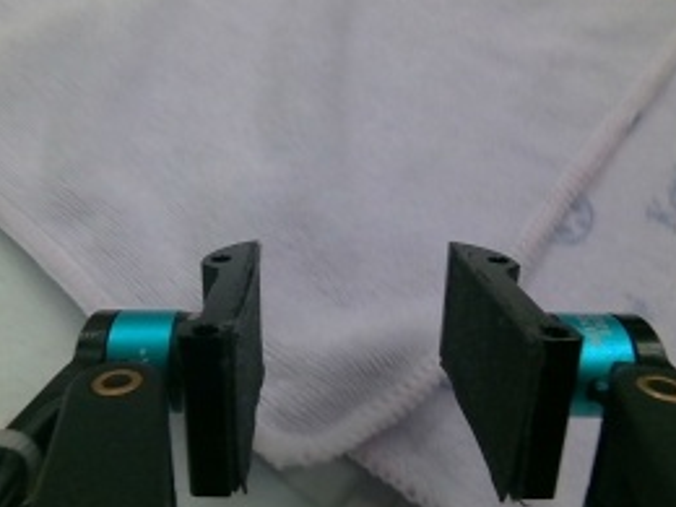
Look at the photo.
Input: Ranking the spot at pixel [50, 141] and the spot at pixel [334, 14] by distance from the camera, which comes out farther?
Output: The spot at pixel [334, 14] is further away.
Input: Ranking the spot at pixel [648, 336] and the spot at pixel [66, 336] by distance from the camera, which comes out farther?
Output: The spot at pixel [66, 336] is further away.
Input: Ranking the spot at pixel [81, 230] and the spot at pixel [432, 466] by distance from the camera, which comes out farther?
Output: The spot at pixel [81, 230] is further away.
